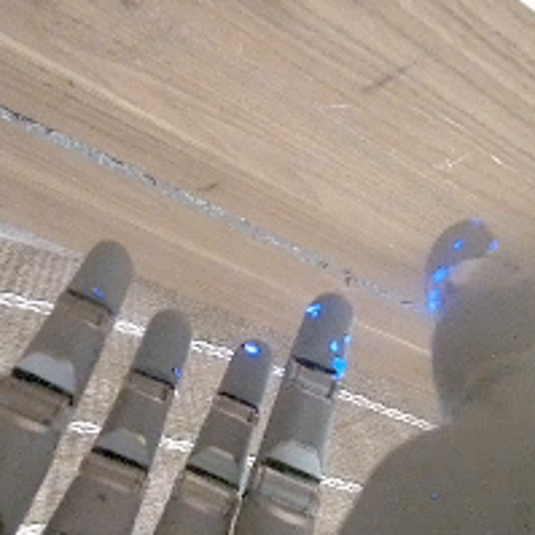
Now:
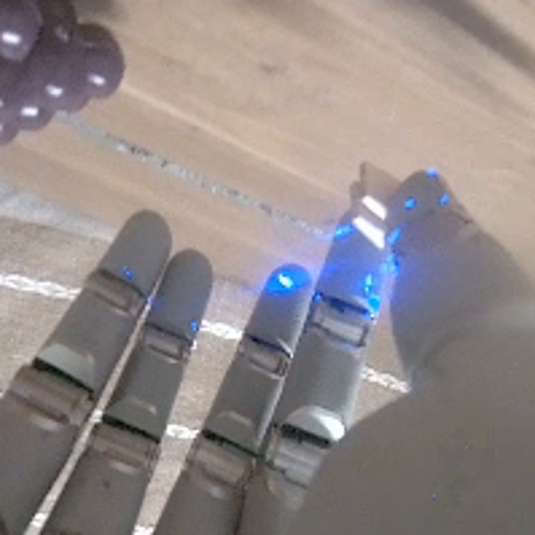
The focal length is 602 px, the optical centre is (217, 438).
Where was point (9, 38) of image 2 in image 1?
out of view
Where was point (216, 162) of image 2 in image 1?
[96, 125]
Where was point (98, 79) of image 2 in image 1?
out of view
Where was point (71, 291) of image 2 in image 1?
out of view
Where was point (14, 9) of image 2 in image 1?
out of view
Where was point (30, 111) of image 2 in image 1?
out of view
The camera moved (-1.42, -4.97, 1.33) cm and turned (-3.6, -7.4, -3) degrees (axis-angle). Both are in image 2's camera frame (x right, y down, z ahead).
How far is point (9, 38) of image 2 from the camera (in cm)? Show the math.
Match in image 1: out of view, so can't triangulate
Estimated depth ≈ 17.7 cm
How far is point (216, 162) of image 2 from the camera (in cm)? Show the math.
Match in image 1: (96, 125)
Lens distortion: small, but non-square pixels can throw off triangulation
Estimated depth ≈ 31.1 cm
